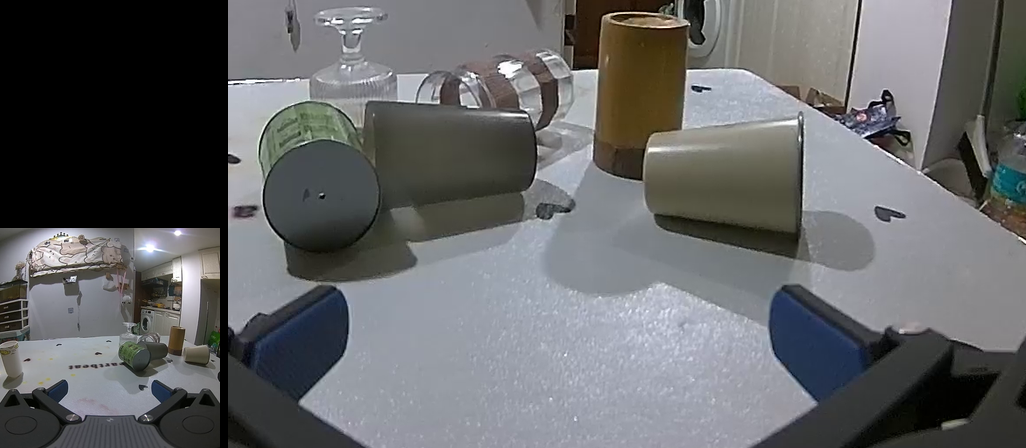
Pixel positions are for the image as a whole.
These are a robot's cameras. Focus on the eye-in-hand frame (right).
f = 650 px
The breadth of the cream cup located at 727,175 is about 6.4 centimeters.
From the look of it, the green-labelled cup located at 319,175 is 34.8 centimeters from the camera.
